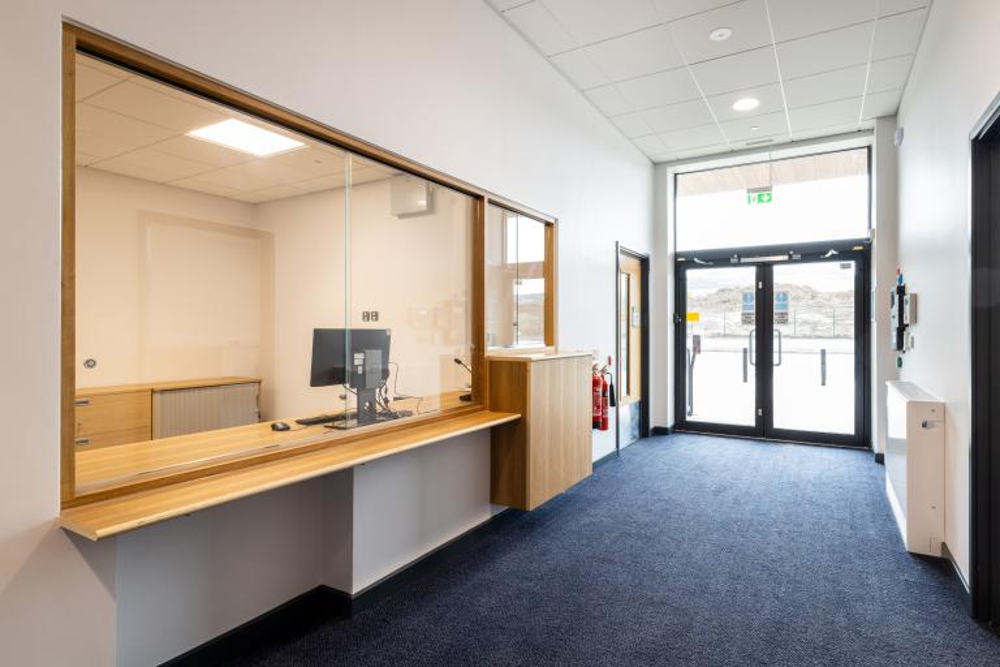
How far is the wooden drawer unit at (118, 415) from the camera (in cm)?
190.9
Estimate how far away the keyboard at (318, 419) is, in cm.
266.0
